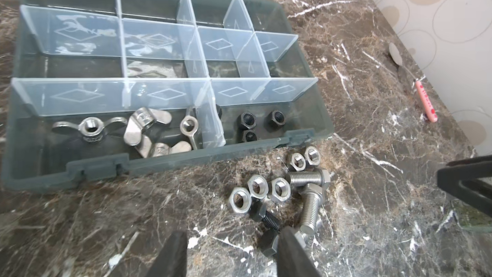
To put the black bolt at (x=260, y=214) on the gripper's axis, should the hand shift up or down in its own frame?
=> down
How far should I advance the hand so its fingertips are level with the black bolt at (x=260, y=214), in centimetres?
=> roughly 10.0 cm
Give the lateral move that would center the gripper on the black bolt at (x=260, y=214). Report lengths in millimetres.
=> right by 30 mm
